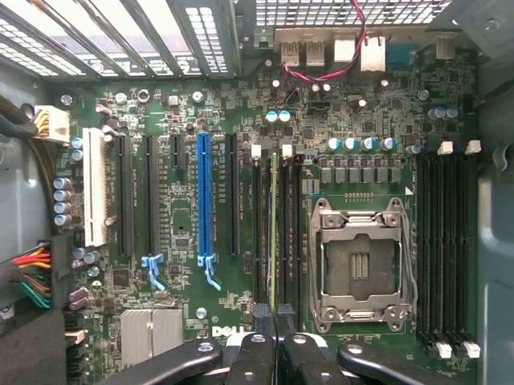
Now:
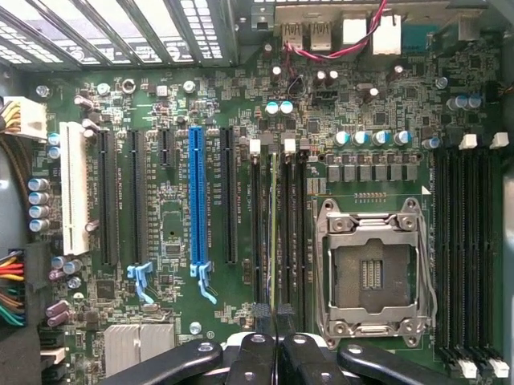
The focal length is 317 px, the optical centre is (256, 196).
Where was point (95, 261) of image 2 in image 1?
[112, 253]
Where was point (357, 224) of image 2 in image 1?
[347, 220]
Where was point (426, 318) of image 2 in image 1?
[408, 305]
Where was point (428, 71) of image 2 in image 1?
[411, 84]
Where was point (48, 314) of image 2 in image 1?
[71, 298]
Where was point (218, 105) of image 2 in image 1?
[223, 113]
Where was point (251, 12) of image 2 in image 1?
[254, 33]
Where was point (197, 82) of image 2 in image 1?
[205, 92]
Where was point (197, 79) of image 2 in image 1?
[205, 90]
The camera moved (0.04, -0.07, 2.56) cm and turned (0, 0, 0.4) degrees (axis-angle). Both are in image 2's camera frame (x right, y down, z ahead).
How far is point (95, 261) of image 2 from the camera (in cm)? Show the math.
In image 1: (112, 253)
Lens distortion: small
Without the rotation = (112, 253) rotated by (0, 0, -0.4) degrees = (112, 254)
Parallax in x = 112 − 95 = 17 px
Pixels from centre = 112 − 256 = -144 px
Depth = (focal length × move right − pixels from centre × move ahead) / parallax = (317 × 0.04 − (-144) × 2.56) / 17 = (12.68 − (-368.64)) / 17 = 381.32 / 17 = 22.4 cm
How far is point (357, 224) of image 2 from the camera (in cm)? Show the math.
In image 1: (347, 220)
Lens distortion: small
Without the rotation = (347, 220) rotated by (0, 0, -0.4) degrees = (347, 219)
Parallax in x = 347 − 357 = -10 px
Pixels from centre = 347 − 256 = 91 px
Depth = (focal length × move right − pixels from centre × move ahead) / parallax = (317 × 0.04 − 91 × 2.56) / (-10) = (12.68 − 232.96) / (-10) = -220.28 / (-10) = 22.0 cm
